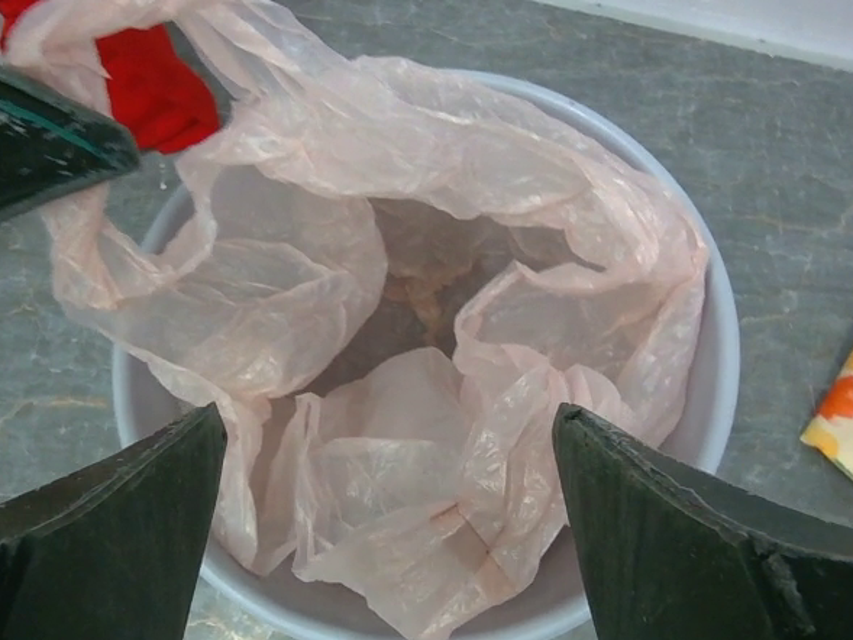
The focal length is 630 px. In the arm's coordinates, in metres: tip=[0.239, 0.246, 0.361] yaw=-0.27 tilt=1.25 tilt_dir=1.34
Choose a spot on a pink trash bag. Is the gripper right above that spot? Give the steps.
Pink trash bag: at (412, 500)
Going straight down, the gripper lands at: (412, 472)
Gap right in the picture: about -0.001 m
Gap up in the picture: about -0.009 m
Picture right, in the arm's axes = (cos(yaw), sin(yaw)) = (cos(-0.27), sin(-0.27)) = (0.964, -0.267)
Picture up, in the arm's axes = (-sin(yaw), cos(yaw)) = (0.267, 0.964)
Move = gap right * picture right + gap up * picture up = -0.001 * (0.964, -0.267) + (-0.009) * (0.267, 0.964) = (-0.003, -0.008) m
New position = tip + move = (0.239, 0.246) + (-0.003, -0.008) = (0.236, 0.238) m
Length of the move = sqrt((-0.003)^2 + (-0.008)^2) = 0.009 m
Lined up (within 0.02 m)? 0.009 < 0.02, so yes
